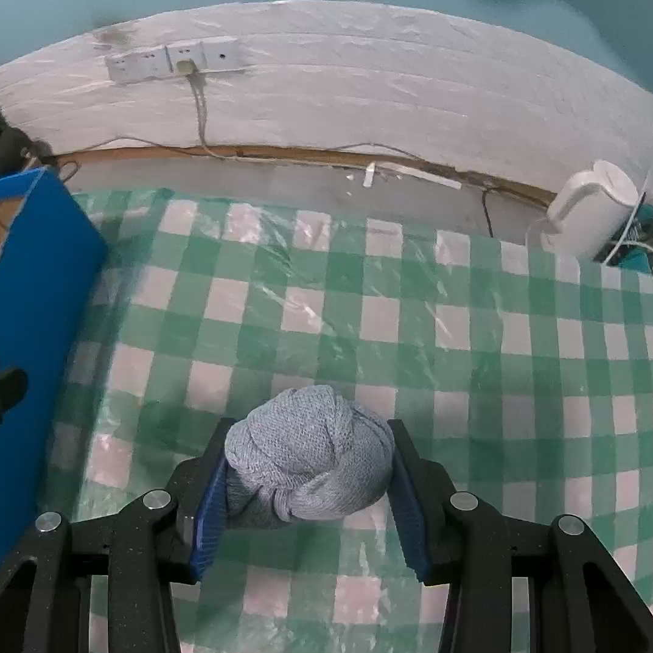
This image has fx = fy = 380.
If the gripper always grabs whichever remaining object is closest to the camera, would it grab the white kettle later than the grey rag?

yes

If the white kettle and the grey rag were towed in a line straight toward the camera, would the grey rag be in front?

yes

Would swinging the camera left bring the box at 3,258 closer to the middle of the image?

yes

Is the box at 3,258 farther from the right or left edge of the photo?

right

From the camera's view, which of the two is not the rightmost: the white kettle or the grey rag?

the grey rag

Reading the image line by line, starting at the top like a page of text, which of the grey rag or the white kettle comes earlier?

the white kettle

